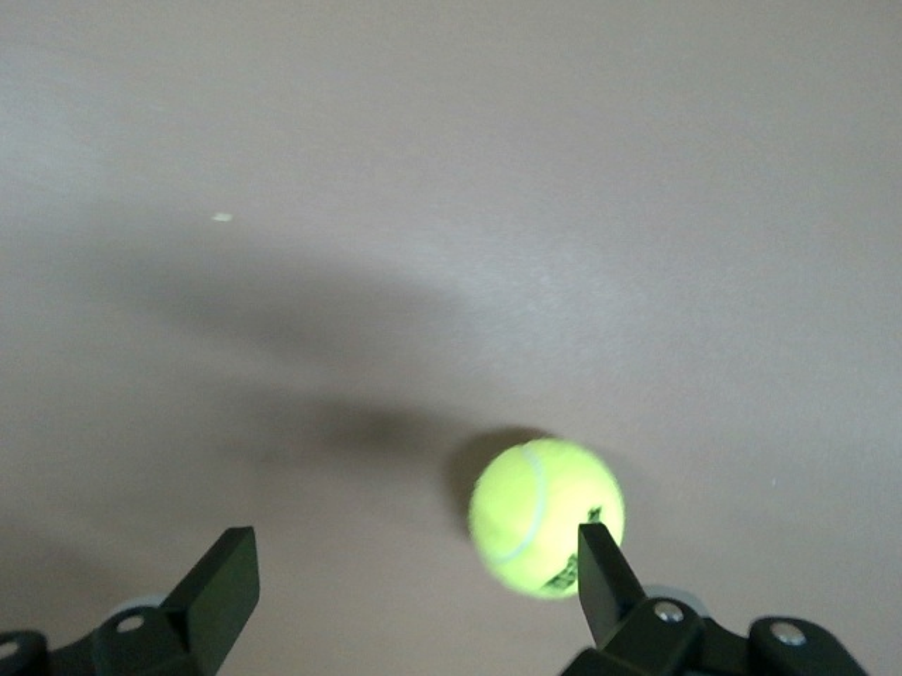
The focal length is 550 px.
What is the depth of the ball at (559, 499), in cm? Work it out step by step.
Physical span ≈ 6.7 cm
Edges: (491, 572), (598, 458)
Apparent span = √((598 - 491)² + (572 - 458)²) = 156 px
Depth = focal length × physical span / apparent span = 550 × 6.7 / 156 = 23.6 cm
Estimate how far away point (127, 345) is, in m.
0.259
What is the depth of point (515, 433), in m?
0.276
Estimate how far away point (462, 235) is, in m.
0.268
